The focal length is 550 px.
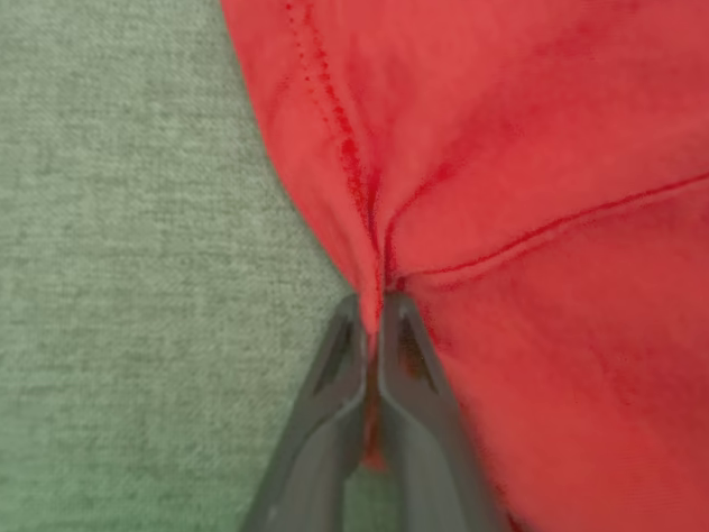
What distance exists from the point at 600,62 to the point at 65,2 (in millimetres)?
127

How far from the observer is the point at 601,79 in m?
0.13

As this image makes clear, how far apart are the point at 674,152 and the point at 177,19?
0.392 ft

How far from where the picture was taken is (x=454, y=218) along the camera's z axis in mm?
116

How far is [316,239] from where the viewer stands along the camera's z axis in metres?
0.12

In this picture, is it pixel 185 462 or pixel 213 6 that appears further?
pixel 213 6

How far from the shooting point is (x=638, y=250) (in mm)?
116

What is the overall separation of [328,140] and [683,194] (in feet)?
0.26

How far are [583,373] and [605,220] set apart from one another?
34mm

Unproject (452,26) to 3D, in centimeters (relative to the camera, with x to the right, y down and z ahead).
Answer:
(2.3, -5.5, 12.7)

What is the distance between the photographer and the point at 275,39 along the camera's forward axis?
0.420 ft

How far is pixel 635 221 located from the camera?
4.64 inches

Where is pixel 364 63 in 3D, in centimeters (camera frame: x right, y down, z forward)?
(0.2, -4.7, 12.8)

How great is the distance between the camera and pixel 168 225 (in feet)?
0.39

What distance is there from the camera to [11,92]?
0.12 meters

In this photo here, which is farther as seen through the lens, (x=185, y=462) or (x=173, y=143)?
(x=173, y=143)

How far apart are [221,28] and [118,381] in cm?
8.6

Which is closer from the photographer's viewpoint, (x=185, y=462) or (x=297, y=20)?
(x=185, y=462)

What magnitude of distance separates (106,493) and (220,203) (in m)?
0.06

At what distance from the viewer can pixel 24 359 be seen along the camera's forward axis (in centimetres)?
10.8

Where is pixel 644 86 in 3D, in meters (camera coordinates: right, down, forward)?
(0.069, -0.043, 0.128)
